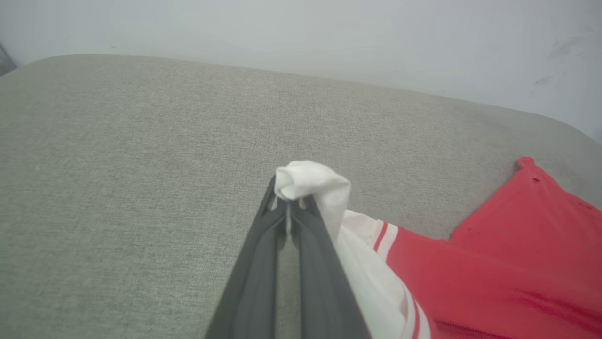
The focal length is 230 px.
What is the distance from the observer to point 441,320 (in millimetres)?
152

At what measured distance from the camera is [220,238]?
0.565 ft

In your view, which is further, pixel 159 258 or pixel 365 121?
pixel 365 121

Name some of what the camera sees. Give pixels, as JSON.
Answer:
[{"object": "white sleeve", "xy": [310, 181]}]

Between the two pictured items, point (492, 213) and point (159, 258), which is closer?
point (159, 258)

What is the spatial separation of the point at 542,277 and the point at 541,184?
0.473 ft

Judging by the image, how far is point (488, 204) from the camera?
0.23 metres

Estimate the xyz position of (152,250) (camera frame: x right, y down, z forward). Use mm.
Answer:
(-104, 63, 159)

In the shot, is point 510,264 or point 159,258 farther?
point 510,264

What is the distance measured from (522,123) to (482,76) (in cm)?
27.5

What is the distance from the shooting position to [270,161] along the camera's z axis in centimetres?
23.3

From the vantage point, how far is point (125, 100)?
27.2cm

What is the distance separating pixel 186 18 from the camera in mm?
489

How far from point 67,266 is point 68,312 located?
0.100ft

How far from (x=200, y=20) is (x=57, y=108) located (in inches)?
13.86

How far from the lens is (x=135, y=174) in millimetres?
199

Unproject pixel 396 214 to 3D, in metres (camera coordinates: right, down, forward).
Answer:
(0.089, 0.050, 0.212)

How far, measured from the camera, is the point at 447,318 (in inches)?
6.00
